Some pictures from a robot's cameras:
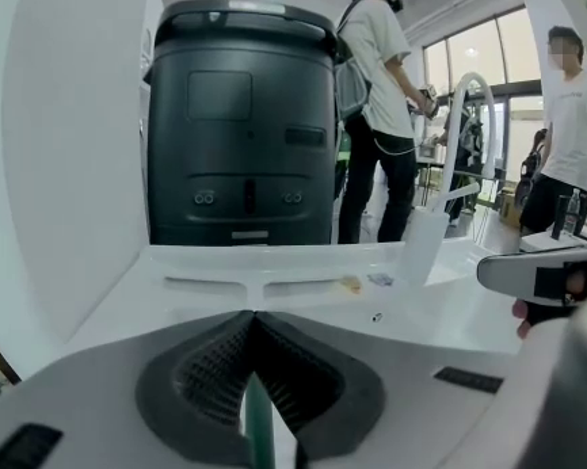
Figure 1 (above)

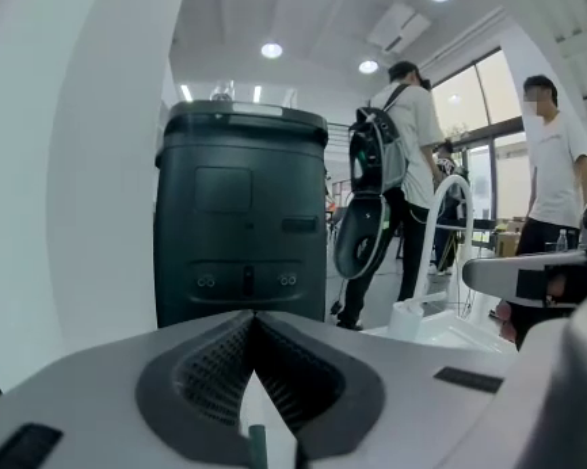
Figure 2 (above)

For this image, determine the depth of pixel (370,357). 6.9 centimeters
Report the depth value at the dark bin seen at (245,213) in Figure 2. 52.7 centimeters
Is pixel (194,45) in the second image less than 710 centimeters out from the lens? Yes
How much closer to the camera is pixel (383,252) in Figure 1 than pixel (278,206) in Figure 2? 19.1 centimeters
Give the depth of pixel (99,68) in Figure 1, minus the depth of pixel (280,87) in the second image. -477.7 centimeters
